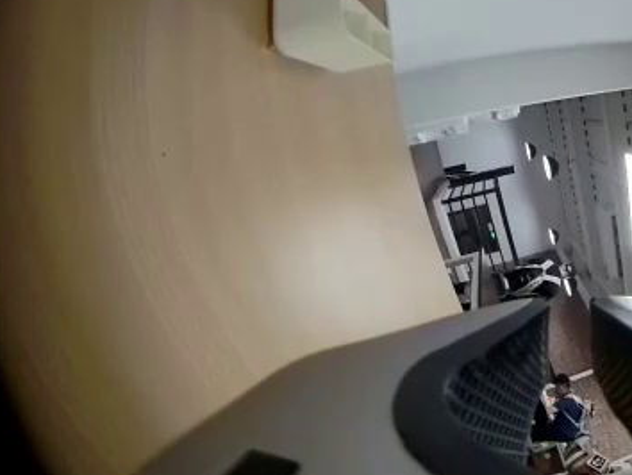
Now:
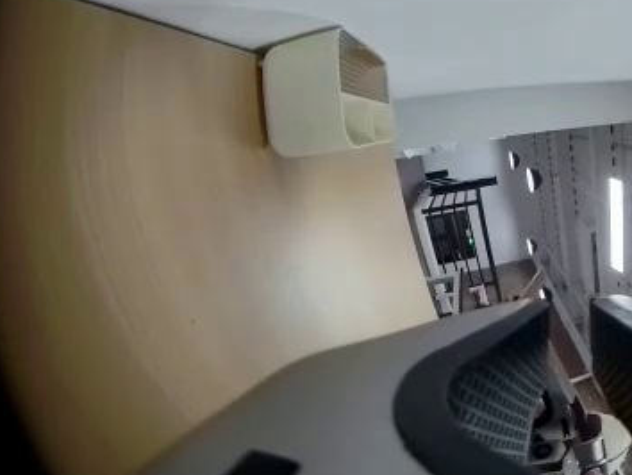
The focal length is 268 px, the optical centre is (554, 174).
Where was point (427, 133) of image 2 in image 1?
[448, 97]
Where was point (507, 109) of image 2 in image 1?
[525, 72]
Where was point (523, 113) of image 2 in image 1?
[541, 75]
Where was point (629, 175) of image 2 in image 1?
out of view
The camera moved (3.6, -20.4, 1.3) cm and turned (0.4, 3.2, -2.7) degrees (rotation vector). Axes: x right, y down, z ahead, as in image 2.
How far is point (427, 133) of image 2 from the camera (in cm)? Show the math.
Match in image 1: (448, 97)
Lens distortion: too large to triangulate
Depth by eye ≈ 126.1 cm
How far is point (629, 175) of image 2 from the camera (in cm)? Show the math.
Match in image 1: out of view, so can't triangulate
Depth by eye ≈ 350.2 cm
